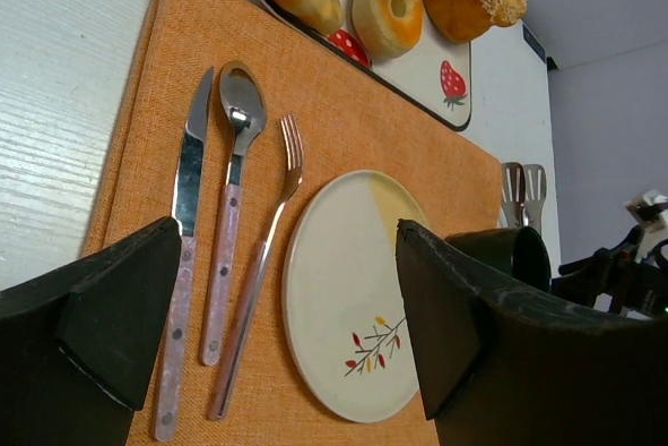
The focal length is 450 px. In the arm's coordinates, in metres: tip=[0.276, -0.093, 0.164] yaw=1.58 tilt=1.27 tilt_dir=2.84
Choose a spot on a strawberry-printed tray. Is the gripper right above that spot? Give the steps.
Strawberry-printed tray: at (432, 75)
Where the gripper would land: (112, 255)
Error right in the image ≈ 0.350 m
Error up in the image ≈ 0.237 m
Image right, in the arm's axes = (cos(yaw), sin(yaw)) = (cos(1.58), sin(1.58)) = (-0.009, 1.000)
Image up, in the arm's axes = (-sin(yaw), cos(yaw)) = (-1.000, -0.009)
Move = error right × image right + error up × image up = 0.350 × (-0.009, 1.000) + 0.237 × (-1.000, -0.009) = (-0.240, 0.348) m
Target = tip + move = (0.276, -0.093) + (-0.240, 0.348) = (0.036, 0.255) m
Length of the move = √((-0.240)² + 0.348²) = 0.423 m
Lined up (within 0.02 m)? 0.423 ≥ 0.02, so no
